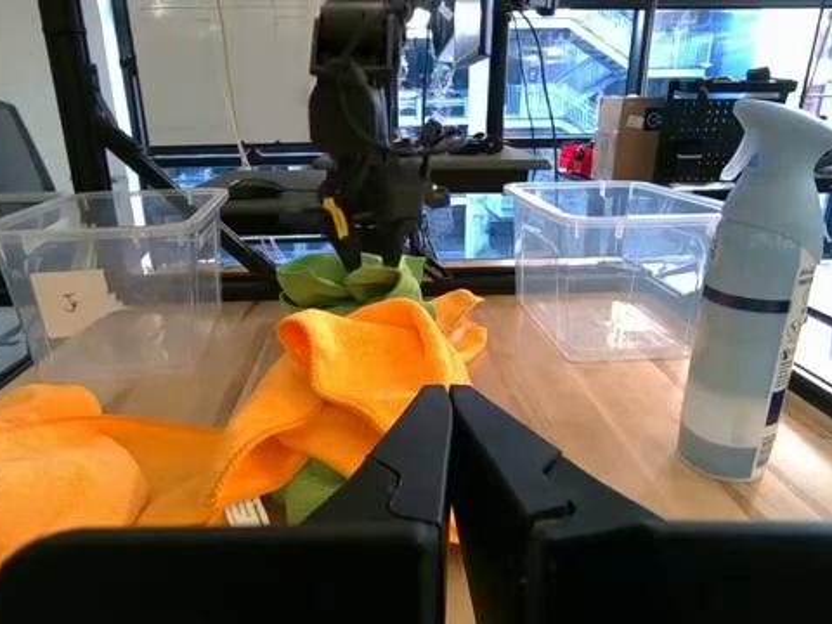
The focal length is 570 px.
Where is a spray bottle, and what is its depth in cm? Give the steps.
Location: (765, 250)
Opposite edges: (726, 480), (788, 109)
Size in pixels = √((788 - 726)² + (480 - 109)²) = 376 px
Physical size ≈ 23.9 cm
Depth = focal length · physical size / size in pixels = 570 · 23.9 / 376 = 36.2 cm
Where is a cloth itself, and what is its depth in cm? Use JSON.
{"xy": [318, 285], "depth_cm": 56.7}
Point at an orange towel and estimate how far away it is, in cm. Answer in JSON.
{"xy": [37, 468], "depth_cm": 29.7}
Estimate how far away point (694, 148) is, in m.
2.31
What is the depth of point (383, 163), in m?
0.51
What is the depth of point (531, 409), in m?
0.48
